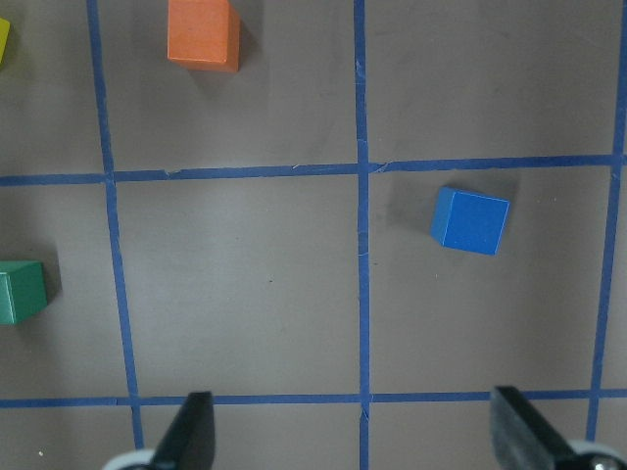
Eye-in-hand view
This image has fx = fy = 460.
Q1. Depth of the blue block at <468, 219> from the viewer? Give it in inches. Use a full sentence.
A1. The distance between the lens and the blue block at <468, 219> is 15.3 inches.

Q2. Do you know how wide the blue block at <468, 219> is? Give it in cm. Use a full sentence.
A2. The real width of the blue block at <468, 219> is roughly 6.0 centimetres.

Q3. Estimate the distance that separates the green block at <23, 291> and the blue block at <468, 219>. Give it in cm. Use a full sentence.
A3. A string stretched from the green block at <23, 291> to the blue block at <468, 219> would measure 41.6 centimetres.

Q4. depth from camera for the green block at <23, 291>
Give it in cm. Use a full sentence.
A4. Relative to the camera, the green block at <23, 291> sits at a depth of 43.2 centimetres.

